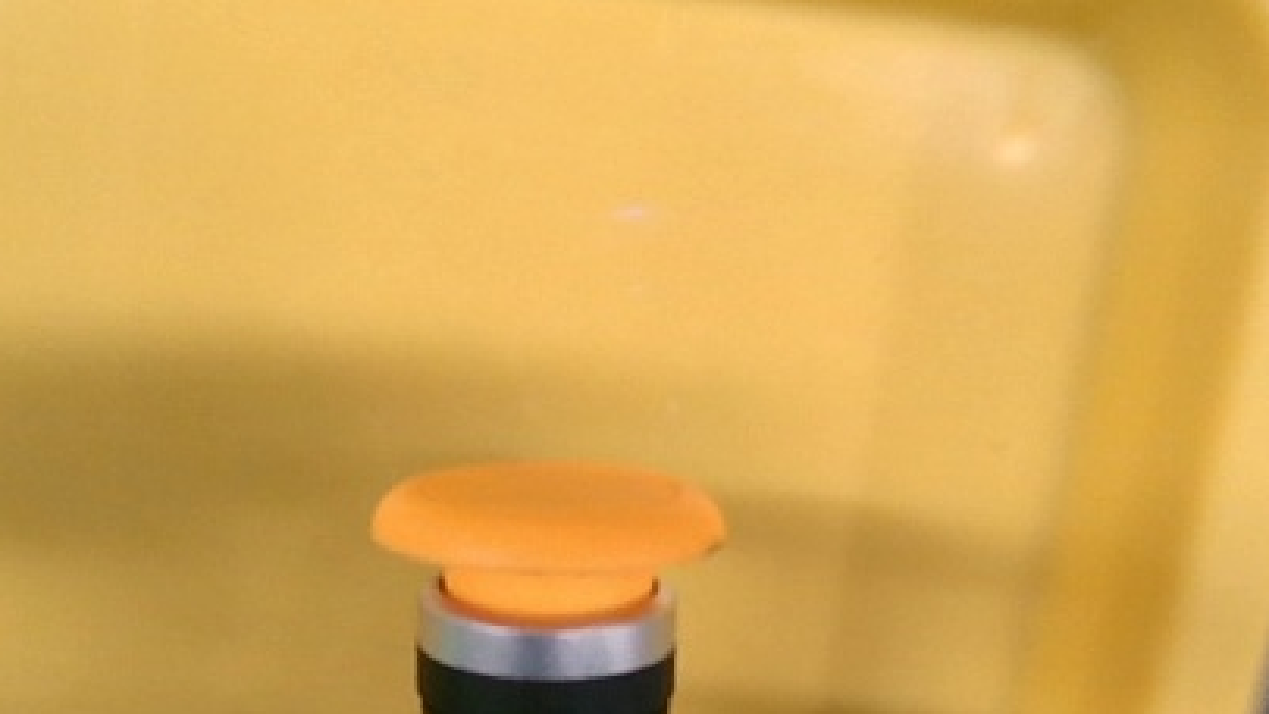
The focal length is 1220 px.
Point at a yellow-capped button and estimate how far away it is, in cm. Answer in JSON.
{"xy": [534, 540], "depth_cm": 12.9}
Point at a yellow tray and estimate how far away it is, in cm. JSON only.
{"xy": [148, 139], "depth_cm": 17.7}
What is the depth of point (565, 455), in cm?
18.6
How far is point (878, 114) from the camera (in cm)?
17.2
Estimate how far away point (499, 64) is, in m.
0.17
